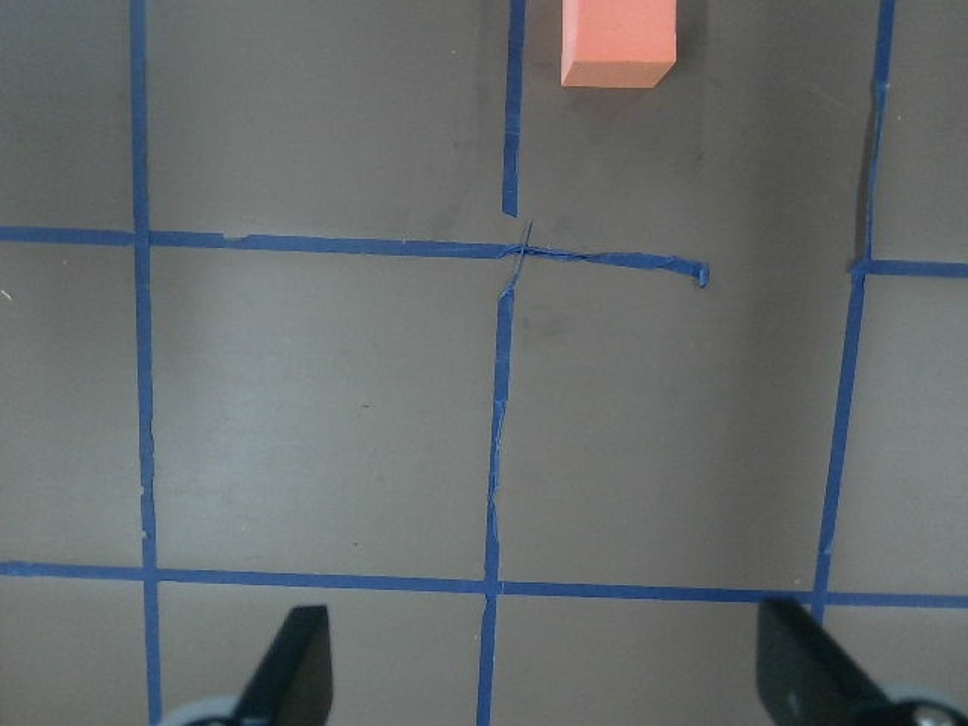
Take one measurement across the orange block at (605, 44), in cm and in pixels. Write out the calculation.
Physical span ≈ 6.7 cm
Endpoints: (561, 44), (676, 44)
Span in pixels = 676 − 561 = 115 px
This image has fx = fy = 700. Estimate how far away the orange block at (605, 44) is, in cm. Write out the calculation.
Depth = focal length × physical span ÷ span in pixels = 700 × 6.7 ÷ 115 = 40.8 cm
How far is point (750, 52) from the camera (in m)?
0.450
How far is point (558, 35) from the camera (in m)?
0.450
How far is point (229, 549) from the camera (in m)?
0.500
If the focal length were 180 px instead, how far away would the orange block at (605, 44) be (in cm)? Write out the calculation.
Depth = focal length × physical span ÷ span in pixels = 180 × 6.7 ÷ 115 = 10.5 cm
